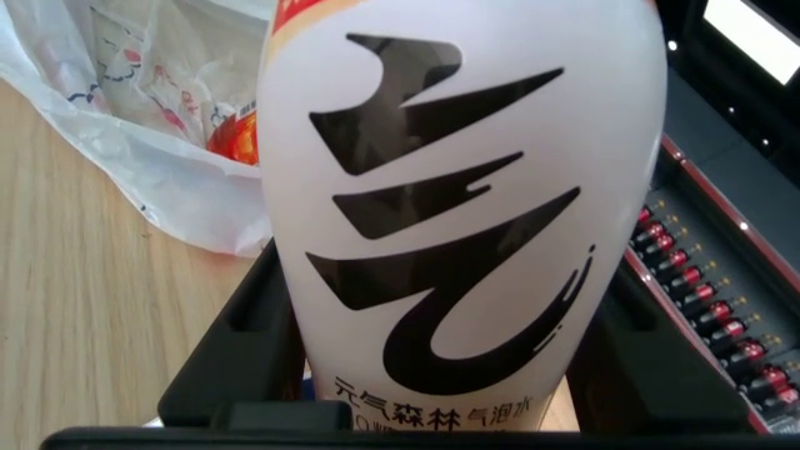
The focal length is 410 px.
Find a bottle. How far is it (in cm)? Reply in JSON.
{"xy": [456, 169], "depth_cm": 5.6}
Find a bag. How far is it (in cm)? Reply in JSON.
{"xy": [134, 70], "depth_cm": 29.4}
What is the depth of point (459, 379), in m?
0.073
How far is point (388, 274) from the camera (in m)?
0.064
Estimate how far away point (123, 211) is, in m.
0.225
